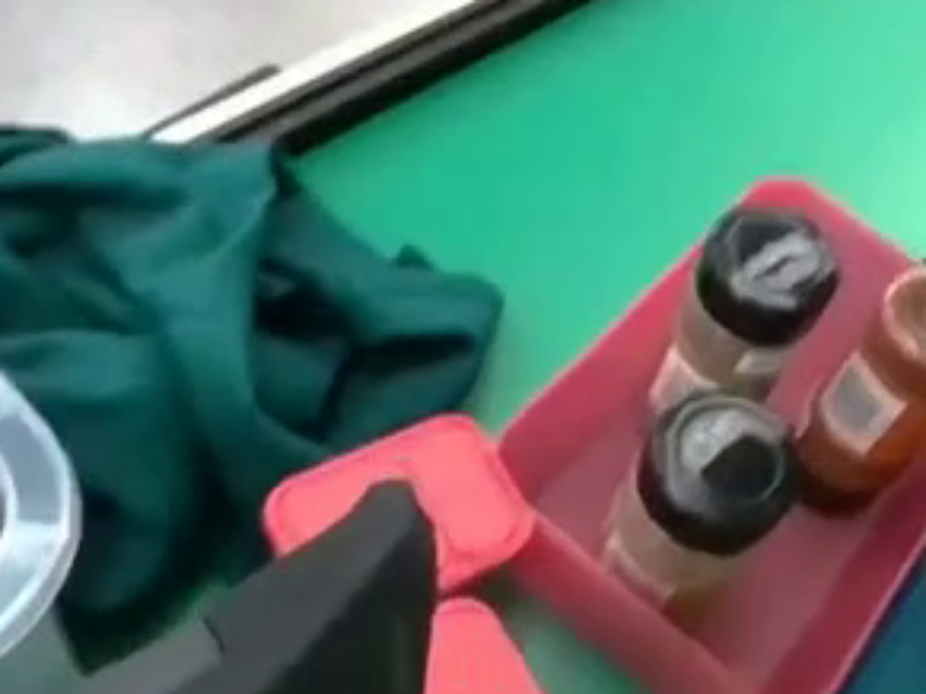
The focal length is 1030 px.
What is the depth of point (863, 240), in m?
0.407
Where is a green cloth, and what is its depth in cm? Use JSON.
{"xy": [217, 345], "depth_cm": 29.9}
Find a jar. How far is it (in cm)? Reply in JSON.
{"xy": [762, 281], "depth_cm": 32.7}
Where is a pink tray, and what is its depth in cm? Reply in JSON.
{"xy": [790, 590], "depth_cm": 38.7}
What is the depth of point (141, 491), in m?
0.301
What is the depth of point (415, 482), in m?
0.293
